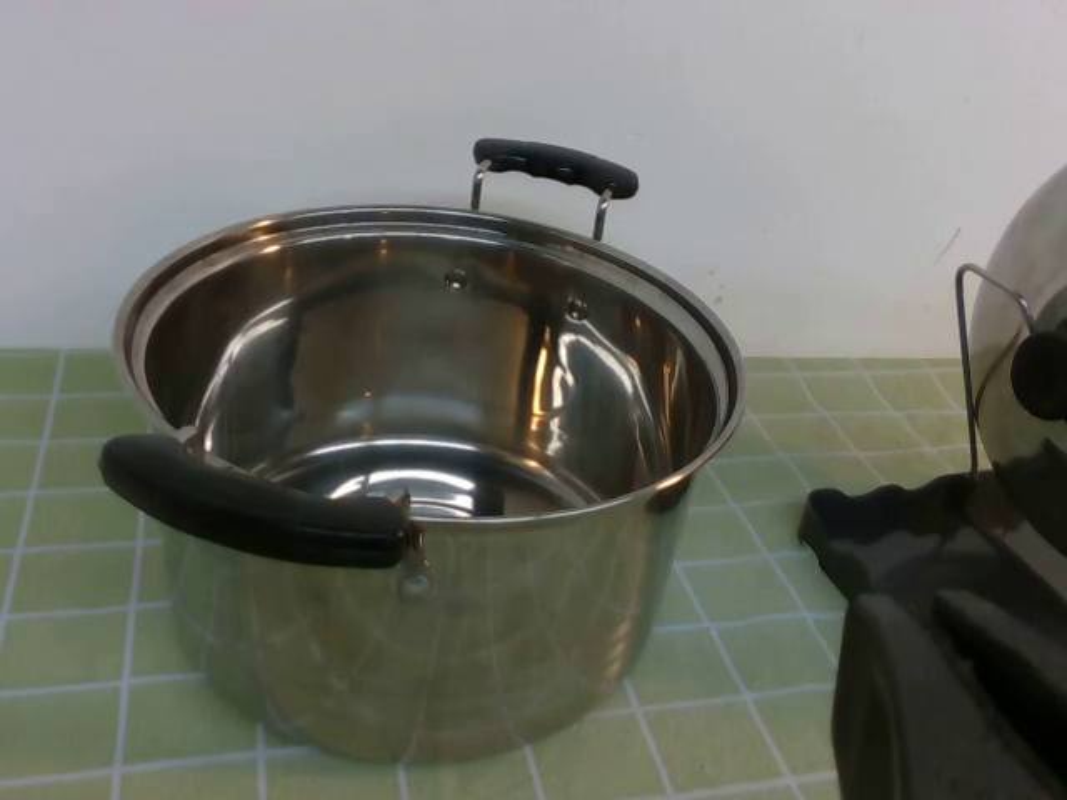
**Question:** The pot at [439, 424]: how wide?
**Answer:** approximately 23.8 centimeters

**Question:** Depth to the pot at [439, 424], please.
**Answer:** approximately 53.1 centimeters

